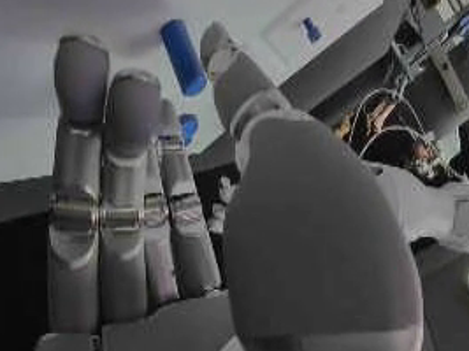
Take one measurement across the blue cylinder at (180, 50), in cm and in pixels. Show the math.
True size ≈ 4.2 cm
Edge pixels: (170, 21), (197, 93)
Apparent size = sqrt((197 - 170)^2 + (93 - 21)^2) = 77 px
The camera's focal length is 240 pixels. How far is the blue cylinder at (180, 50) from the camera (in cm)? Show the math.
Distance from the camera = focal length * true size / apparent size = 240 * 4.2 / 77 = 13.1 cm
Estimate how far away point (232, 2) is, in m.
0.161
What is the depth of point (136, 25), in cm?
13.4
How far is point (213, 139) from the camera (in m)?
0.438
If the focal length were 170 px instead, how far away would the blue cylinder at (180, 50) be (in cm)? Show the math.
Distance from the camera = focal length * true size / apparent size = 170 * 4.2 / 77 = 9.3 cm
